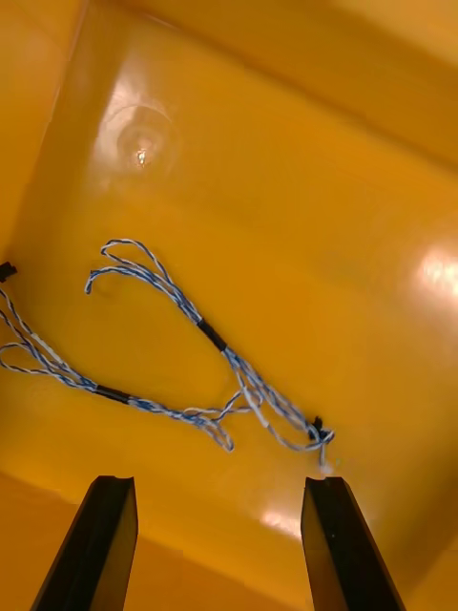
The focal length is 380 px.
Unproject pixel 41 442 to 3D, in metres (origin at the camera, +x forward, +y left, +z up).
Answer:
(0.225, 0.108, -0.083)

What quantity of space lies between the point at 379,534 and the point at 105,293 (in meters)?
0.211

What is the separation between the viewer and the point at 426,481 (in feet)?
0.690

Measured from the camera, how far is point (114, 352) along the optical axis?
20.7cm

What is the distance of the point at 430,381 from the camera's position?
7.76 inches

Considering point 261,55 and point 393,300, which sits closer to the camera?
point 261,55

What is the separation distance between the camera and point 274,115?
0.575ft

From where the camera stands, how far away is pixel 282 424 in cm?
20.8

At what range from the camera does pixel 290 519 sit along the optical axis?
0.222 m

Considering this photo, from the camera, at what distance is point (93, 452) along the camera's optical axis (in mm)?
223

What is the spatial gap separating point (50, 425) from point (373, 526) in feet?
0.657

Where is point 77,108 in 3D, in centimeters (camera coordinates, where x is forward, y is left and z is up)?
(18.1, 7.0, 9.6)

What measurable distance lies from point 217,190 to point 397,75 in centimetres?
8.7

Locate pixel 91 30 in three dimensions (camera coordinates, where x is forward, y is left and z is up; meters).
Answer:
(0.174, 0.061, 0.129)

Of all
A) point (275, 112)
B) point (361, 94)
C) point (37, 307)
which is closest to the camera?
point (361, 94)

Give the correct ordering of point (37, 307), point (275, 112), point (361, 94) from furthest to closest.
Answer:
point (37, 307), point (275, 112), point (361, 94)

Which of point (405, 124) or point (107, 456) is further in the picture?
point (107, 456)

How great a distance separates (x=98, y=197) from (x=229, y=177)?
0.067 meters

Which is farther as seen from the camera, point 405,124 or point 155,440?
point 155,440

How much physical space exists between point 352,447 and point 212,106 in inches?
7.56

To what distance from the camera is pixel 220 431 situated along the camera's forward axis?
0.211 metres

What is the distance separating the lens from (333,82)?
15.6cm

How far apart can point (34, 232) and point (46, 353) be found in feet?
0.218
